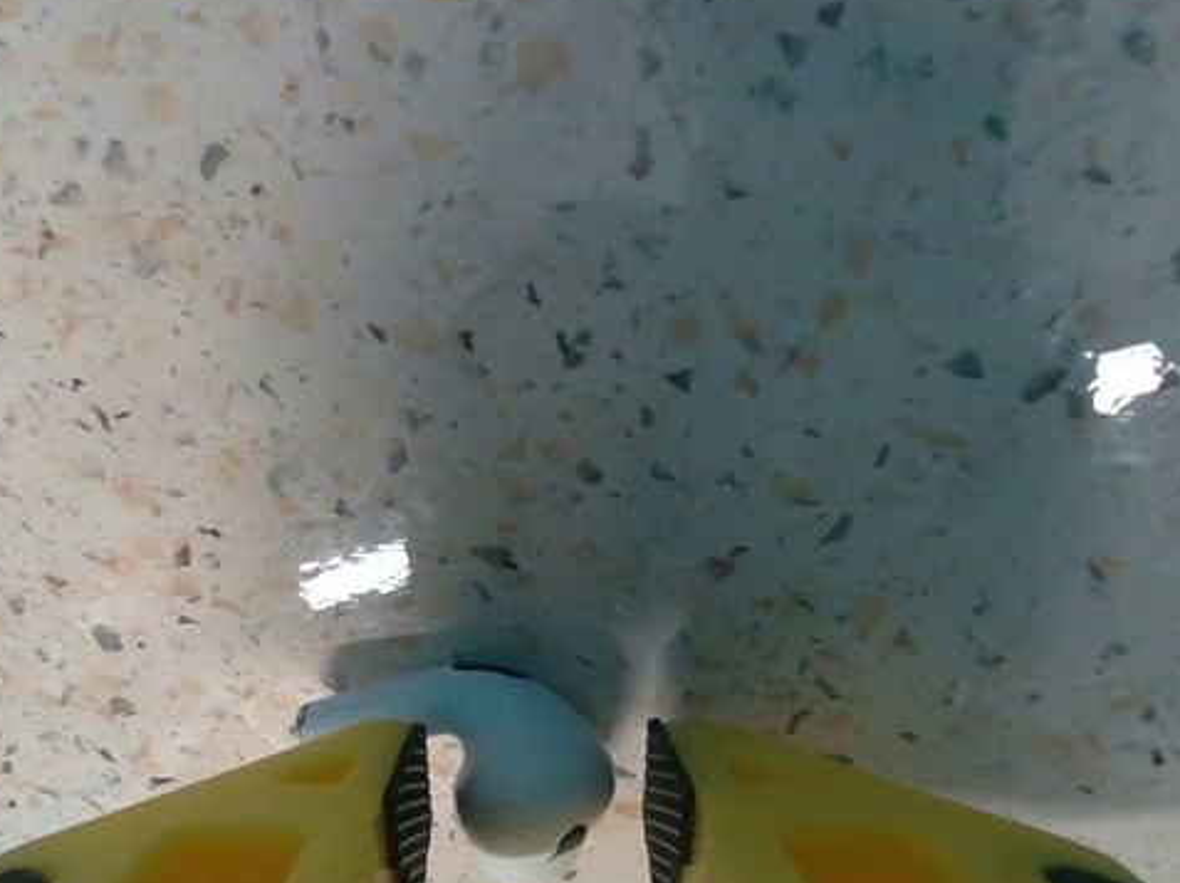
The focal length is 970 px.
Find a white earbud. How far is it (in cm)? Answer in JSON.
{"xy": [535, 780], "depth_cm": 8.7}
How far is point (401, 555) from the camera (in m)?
0.094
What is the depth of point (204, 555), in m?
0.100
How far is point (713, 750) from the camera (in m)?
0.080
